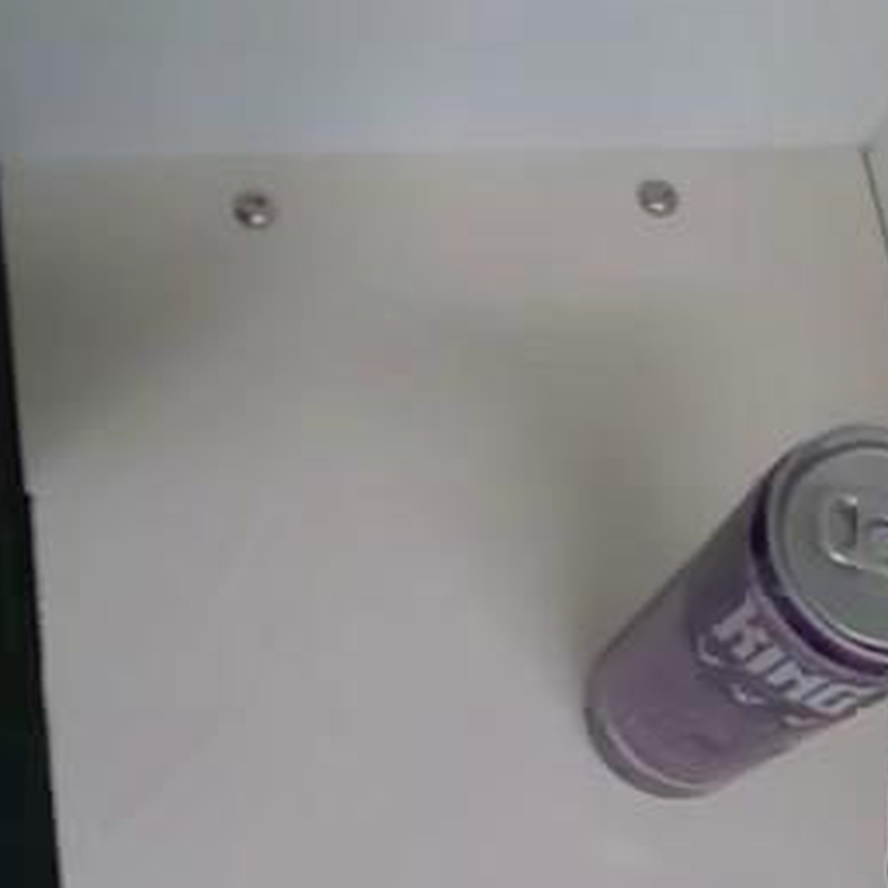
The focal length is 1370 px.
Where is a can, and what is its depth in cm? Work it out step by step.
Position in the image: (750, 650)
Opposite edges: (709, 538), (874, 702)
Span in pixels = √((874 − 709)² + (702 − 538)²) = 233 px
Real span ≈ 5.1 cm
Depth = focal length × real span / span in pixels = 1370 × 5.1 / 233 = 30.0 cm
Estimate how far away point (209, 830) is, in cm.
38.8
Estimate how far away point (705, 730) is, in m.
0.35
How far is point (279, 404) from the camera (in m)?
0.43
